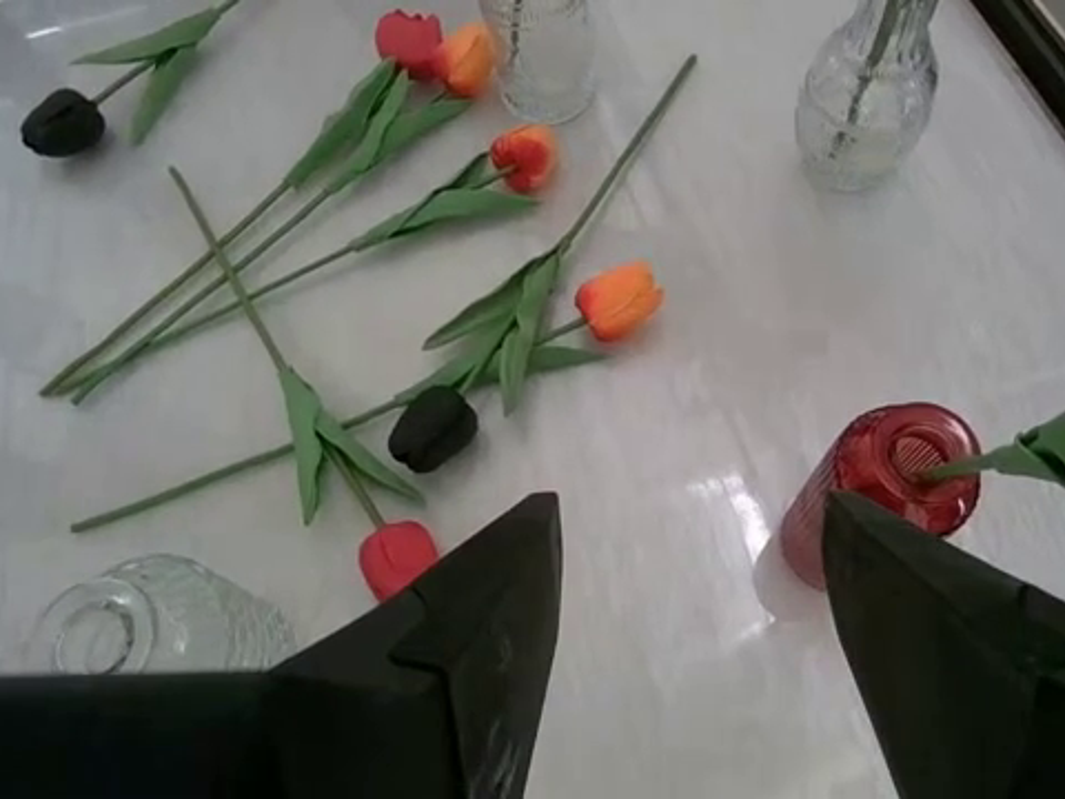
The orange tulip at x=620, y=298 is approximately 0.042 meters in width.
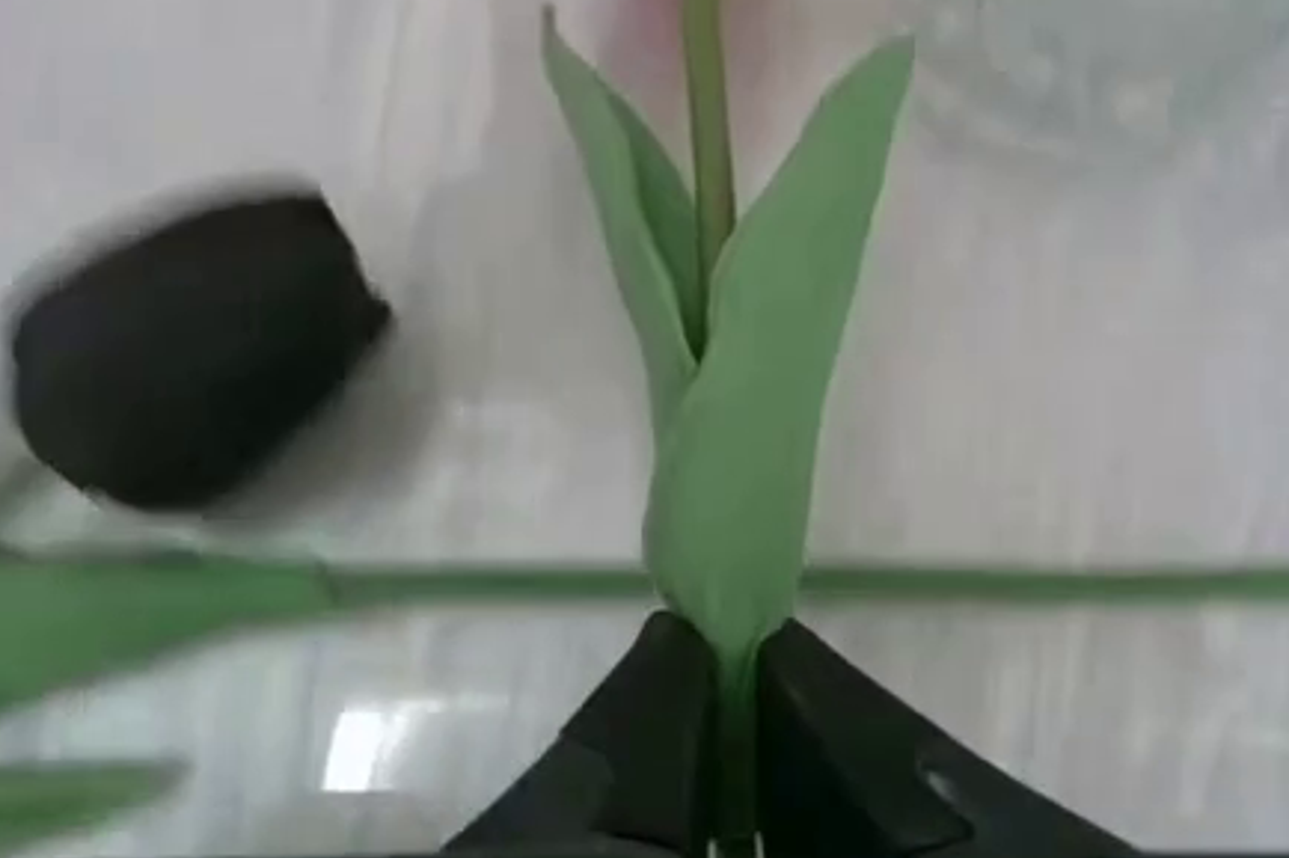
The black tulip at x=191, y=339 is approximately 0.041 meters in width.
